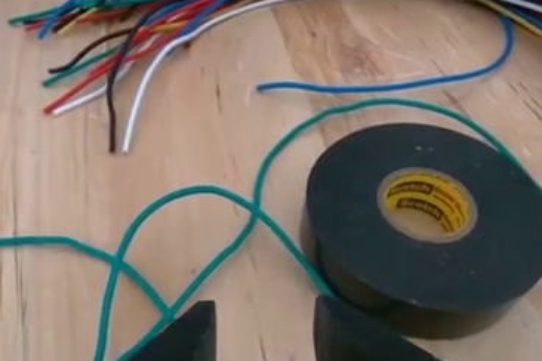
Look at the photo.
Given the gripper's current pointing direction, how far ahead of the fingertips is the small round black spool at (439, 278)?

29 mm

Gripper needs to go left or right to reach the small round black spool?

Right

